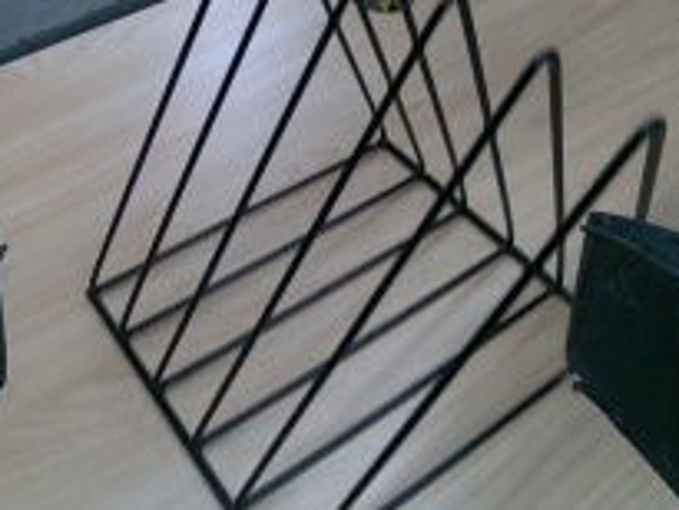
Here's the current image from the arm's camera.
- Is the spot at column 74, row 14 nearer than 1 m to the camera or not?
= no
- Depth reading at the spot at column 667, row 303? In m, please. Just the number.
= 0.084
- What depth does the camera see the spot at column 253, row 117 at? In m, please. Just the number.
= 0.427
